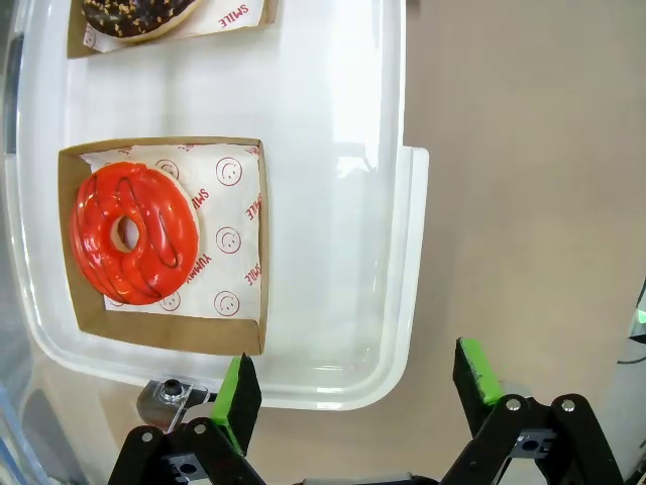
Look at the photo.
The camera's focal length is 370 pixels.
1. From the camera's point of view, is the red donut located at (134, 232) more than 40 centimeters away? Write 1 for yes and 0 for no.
0
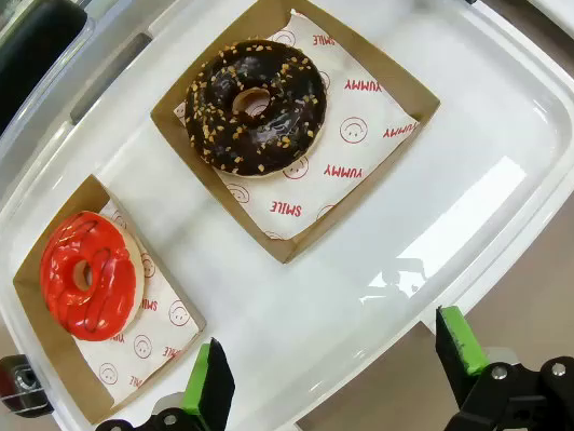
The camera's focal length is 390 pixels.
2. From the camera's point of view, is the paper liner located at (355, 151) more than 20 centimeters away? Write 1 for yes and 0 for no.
1
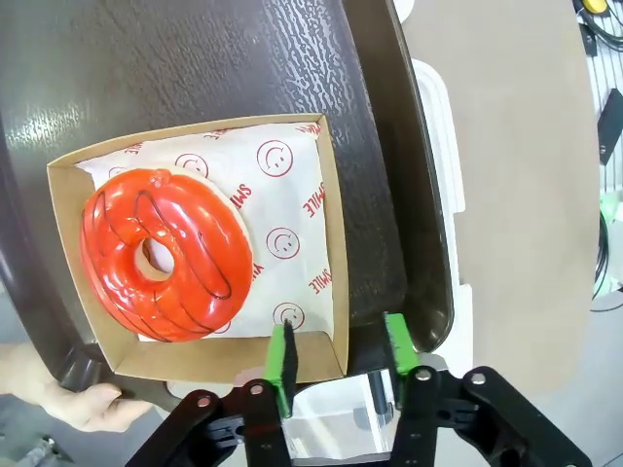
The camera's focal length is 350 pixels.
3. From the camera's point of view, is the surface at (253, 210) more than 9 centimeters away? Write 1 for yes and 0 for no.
1
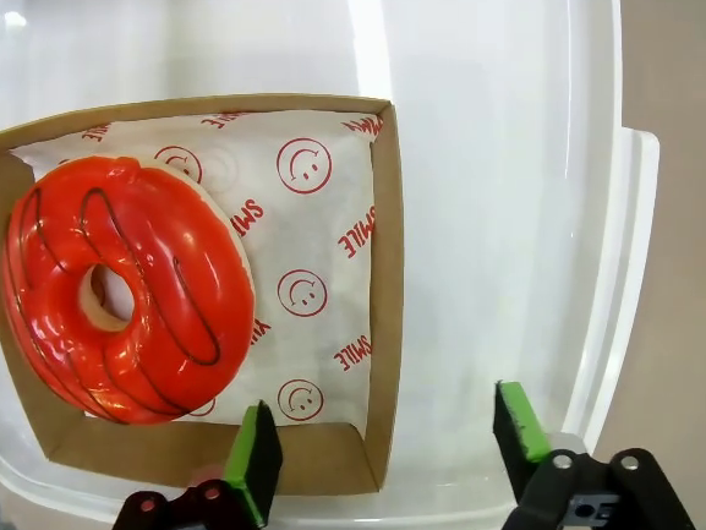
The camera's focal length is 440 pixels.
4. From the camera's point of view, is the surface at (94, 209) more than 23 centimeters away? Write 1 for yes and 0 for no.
0
